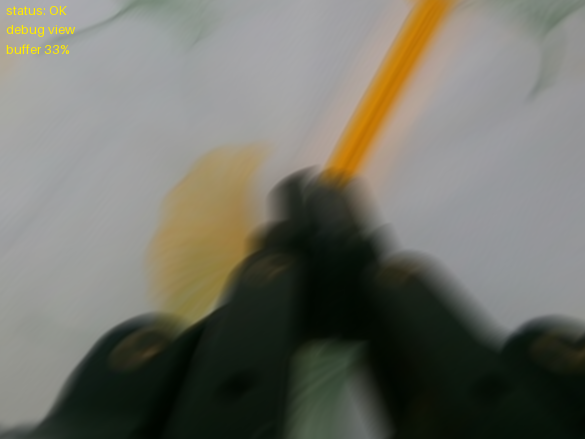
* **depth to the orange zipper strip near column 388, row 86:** 12.1 cm
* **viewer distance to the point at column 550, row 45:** 12.9 cm
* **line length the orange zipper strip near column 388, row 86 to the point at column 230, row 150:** 5.2 cm
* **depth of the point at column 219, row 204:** 10.3 cm
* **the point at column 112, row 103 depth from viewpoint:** 11.5 cm
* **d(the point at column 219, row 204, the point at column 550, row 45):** 11.8 cm
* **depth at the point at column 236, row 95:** 11.7 cm
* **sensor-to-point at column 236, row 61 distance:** 12.0 cm
